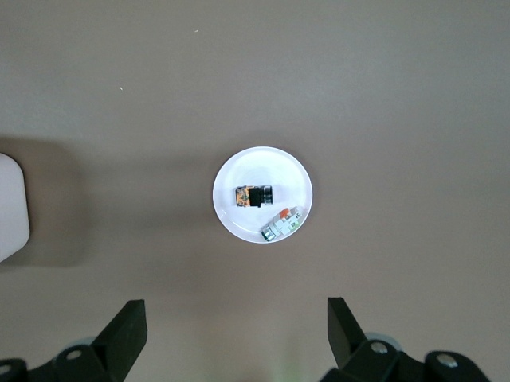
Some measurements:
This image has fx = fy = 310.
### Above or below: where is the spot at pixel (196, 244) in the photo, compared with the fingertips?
above

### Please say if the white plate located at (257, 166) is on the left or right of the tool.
right

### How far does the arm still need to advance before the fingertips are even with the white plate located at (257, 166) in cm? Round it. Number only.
42

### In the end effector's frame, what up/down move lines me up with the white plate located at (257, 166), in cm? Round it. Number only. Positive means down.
-6

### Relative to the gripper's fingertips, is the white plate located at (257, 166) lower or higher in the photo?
higher

